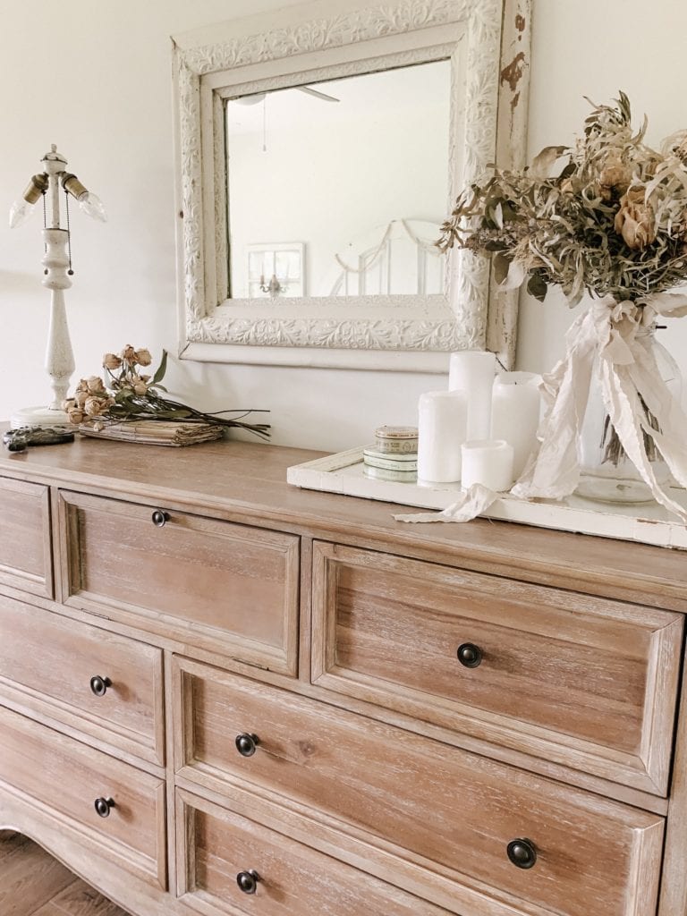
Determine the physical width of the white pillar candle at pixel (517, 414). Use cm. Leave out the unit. 7.2
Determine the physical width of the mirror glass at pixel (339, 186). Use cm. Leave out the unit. 50.2
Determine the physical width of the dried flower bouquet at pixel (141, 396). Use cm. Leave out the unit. 14.0
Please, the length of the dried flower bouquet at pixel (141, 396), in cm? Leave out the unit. 38.5
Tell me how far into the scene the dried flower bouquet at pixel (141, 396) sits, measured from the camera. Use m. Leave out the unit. 1.970
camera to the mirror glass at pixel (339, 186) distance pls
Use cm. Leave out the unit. 181.1
